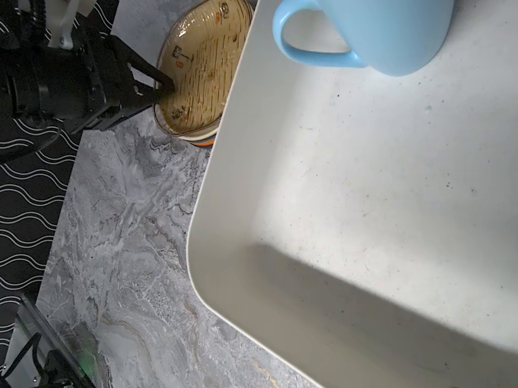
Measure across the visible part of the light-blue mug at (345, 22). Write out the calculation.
Physical size ≈ 11.9 cm
Opposite edges: (272, 22), (450, 22)
Apparent size = 450 - 272 = 178 px
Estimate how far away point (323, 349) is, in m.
0.207
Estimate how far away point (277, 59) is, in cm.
26.0
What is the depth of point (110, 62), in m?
0.285
